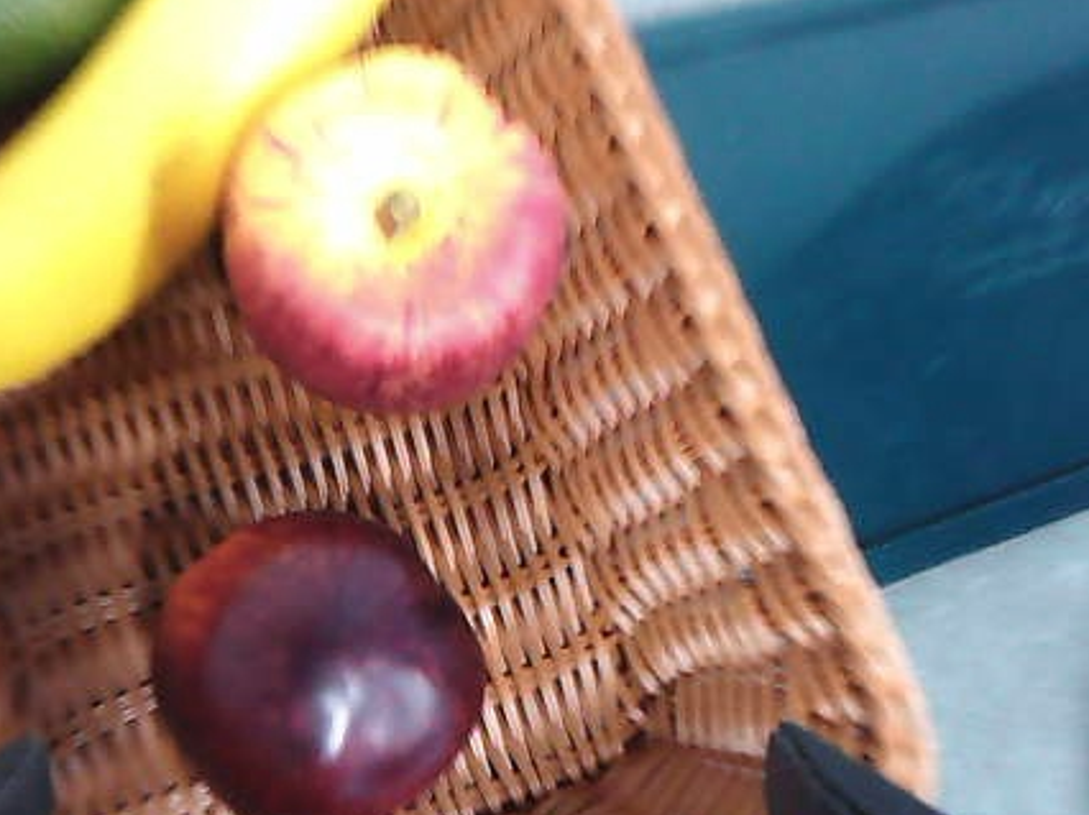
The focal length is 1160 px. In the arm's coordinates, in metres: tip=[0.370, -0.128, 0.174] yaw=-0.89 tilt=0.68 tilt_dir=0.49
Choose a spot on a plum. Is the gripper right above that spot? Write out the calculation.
Plum: at (320, 670)
Where the gripper would land: (352, 796)
Gap right in the picture ~ -0.006 m
Gap up in the picture ~ 0.020 m
Picture right, in the arm's axes = (cos(yaw), sin(yaw)) = (cos(-0.89), sin(-0.89)) = (0.629, -0.777)
Picture up, in the arm's axes = (-sin(yaw), cos(yaw)) = (0.777, 0.629)
Move = gap right * picture right + gap up * picture up = -0.006 * (0.629, -0.777) + 0.020 * (0.777, 0.629) = (0.012, 0.017) m
Goal = tip + move = (0.370, -0.128) + (0.012, 0.017) = (0.382, -0.111) m
Distance to move = sqrt(0.012**2 + 0.017**2) = 0.021 m
Lined up (within 0.02 m)? 0.021 >= 0.02, so no
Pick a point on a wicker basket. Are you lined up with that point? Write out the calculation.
Wicker basket: at (701, 458)
Where the gripper would land: (352, 796)
Gap right in the picture ~ 0.075 m
Gap up in the picture ~ 0.069 m
Picture right, in the arm's axes = (cos(yaw), sin(yaw)) = (cos(-0.89), sin(-0.89)) = (0.629, -0.777)
Picture up, in the arm's axes = (-sin(yaw), cos(yaw)) = (0.777, 0.629)
Move = gap right * picture right + gap up * picture up = 0.075 * (0.629, -0.777) + 0.069 * (0.777, 0.629) = (0.101, -0.015) m
Goal = tip + move = (0.370, -0.128) + (0.101, -0.015) = (0.471, -0.143) m
Distance to move = sqrt(0.101**2 + (-0.015)**2) = 0.102 m
Lined up (within 0.02 m)? 0.102 >= 0.02, so no
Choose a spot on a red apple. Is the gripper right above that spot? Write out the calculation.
Red apple: at (394, 228)
Where the gripper would land: (352, 796)
Gap right in the picture ~ 0.006 m
Gap up in the picture ~ 0.103 m
Picture right, in the arm's axes = (cos(yaw), sin(yaw)) = (cos(-0.89), sin(-0.89)) = (0.629, -0.777)
Picture up, in the arm's axes = (-sin(yaw), cos(yaw)) = (0.777, 0.629)
Move = gap right * picture right + gap up * picture up = 0.006 * (0.629, -0.777) + 0.103 * (0.777, 0.629) = (0.084, 0.060) m
Goal = tip + move = (0.370, -0.128) + (0.084, 0.060) = (0.454, -0.068) m
Distance to move = sqrt(0.084**2 + 0.060**2) = 0.103 m
Lined up (within 0.02 m)? 0.103 >= 0.02, so no
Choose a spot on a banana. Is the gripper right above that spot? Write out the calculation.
Banana: at (126, 139)
Where the gripper would land: (352, 796)
Gap right in the picture ~ -0.046 m
Gap up in the picture ~ 0.127 m
Picture right, in the arm's axes = (cos(yaw), sin(yaw)) = (cos(-0.89), sin(-0.89)) = (0.629, -0.777)
Picture up, in the arm's axes = (-sin(yaw), cos(yaw)) = (0.777, 0.629)
Move = gap right * picture right + gap up * picture up = -0.046 * (0.629, -0.777) + 0.127 * (0.777, 0.629) = (0.070, 0.116) m
Goal = tip + move = (0.370, -0.128) + (0.070, 0.116) = (0.440, -0.012) m
Distance to move = sqrt(0.070**2 + 0.116**2) = 0.135 m
Lined up (within 0.02 m)? 0.135 >= 0.02, so no
